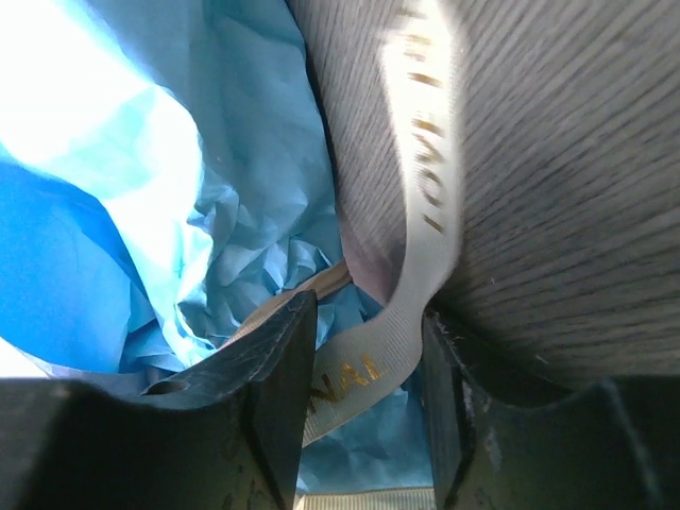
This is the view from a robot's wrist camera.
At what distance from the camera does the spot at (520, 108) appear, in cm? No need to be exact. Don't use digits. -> Eight centimetres.
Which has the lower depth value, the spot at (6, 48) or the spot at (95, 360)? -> The spot at (6, 48).
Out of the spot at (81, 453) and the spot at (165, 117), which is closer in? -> The spot at (81, 453).
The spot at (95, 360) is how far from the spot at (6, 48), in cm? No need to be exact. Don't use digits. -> Ten centimetres.
